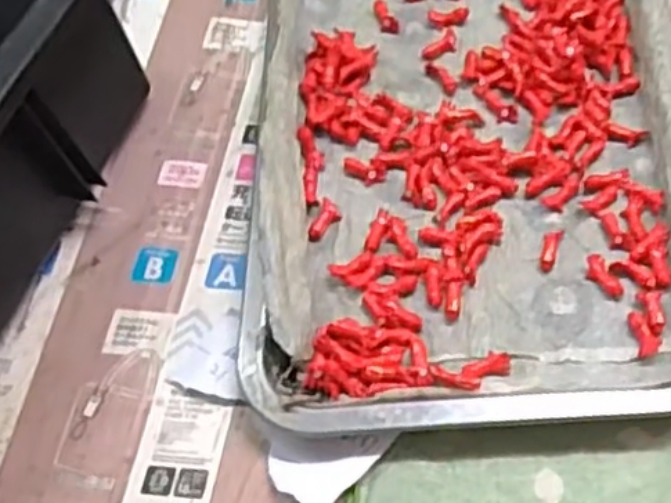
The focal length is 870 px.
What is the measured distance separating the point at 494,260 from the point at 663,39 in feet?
0.495

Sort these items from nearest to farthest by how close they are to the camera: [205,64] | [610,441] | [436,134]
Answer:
[610,441] < [436,134] < [205,64]

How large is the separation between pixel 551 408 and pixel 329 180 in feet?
0.551

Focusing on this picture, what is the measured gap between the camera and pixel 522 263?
401mm

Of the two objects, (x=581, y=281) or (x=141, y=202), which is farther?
(x=141, y=202)

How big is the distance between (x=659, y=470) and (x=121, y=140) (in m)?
0.321

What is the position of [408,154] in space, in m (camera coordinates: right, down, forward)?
(0.038, -0.049, 0.443)

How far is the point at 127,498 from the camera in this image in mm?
375

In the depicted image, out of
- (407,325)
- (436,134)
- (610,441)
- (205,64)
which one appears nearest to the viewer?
(610,441)

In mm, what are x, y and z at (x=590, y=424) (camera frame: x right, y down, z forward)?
(107, 73, 351)

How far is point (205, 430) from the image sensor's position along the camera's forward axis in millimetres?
386

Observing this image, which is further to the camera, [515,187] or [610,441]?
[515,187]

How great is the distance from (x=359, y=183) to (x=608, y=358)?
156mm

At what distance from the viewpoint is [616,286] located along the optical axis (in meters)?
0.383

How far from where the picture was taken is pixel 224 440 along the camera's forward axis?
0.381m

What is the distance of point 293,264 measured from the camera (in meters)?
0.409

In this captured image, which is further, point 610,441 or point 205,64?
point 205,64

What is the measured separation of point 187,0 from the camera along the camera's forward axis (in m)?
0.540

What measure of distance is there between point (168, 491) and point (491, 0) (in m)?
0.316

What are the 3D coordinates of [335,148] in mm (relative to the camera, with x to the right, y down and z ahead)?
(1, -52, 457)

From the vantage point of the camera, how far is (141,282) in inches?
17.14

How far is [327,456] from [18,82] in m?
0.197

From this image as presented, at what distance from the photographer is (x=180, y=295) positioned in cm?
42.9
